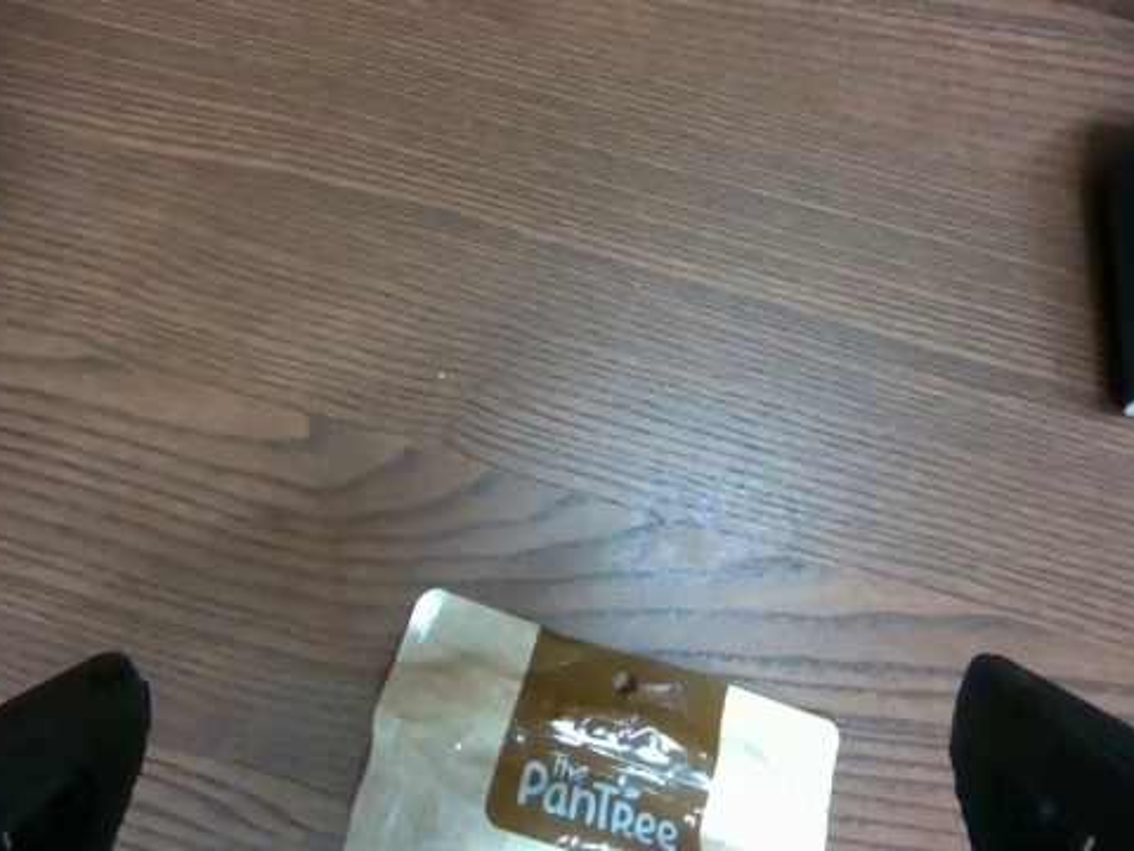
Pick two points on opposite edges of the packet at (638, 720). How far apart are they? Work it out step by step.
Physical size: about 15.6 cm
Edge pixels: (374, 720), (823, 720)
Size in the image = 823 - 374 = 449 px
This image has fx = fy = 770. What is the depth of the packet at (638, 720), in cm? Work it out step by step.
Distance = focal length * physical size / size in the image = 770 * 15.6 / 449 = 26.8 cm
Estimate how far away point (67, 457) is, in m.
0.274
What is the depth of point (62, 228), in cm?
28.5
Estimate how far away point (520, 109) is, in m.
0.300
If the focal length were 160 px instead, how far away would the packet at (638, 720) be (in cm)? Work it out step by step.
Distance = focal length * physical size / size in the image = 160 * 15.6 / 449 = 5.6 cm
